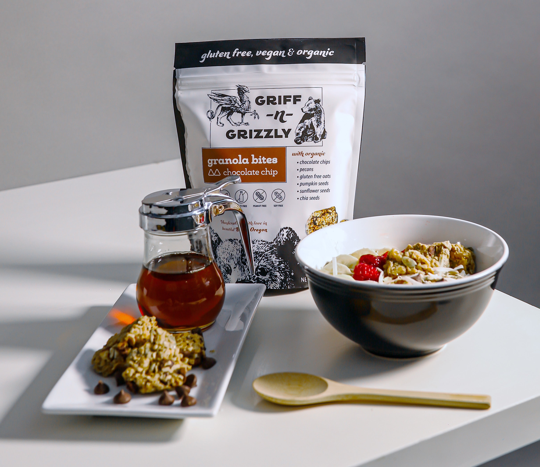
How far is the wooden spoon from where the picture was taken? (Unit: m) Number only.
0.586
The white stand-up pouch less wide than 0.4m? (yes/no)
yes
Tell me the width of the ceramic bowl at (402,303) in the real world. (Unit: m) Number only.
0.138
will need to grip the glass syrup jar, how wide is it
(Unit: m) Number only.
0.089
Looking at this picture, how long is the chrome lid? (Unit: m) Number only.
0.084
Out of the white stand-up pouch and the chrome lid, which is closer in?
chrome lid
